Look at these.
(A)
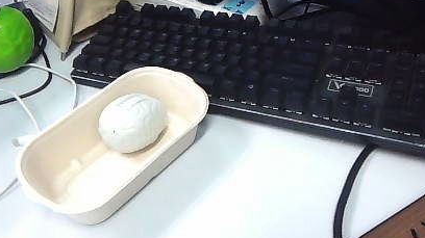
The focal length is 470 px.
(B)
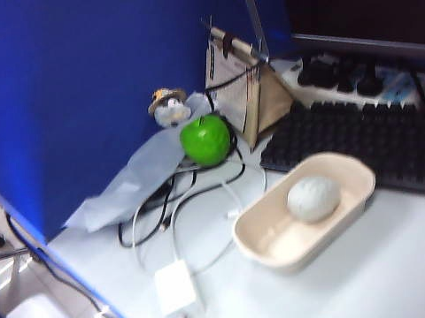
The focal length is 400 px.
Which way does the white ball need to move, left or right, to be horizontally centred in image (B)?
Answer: left
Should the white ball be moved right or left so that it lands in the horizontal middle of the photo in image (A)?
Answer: right
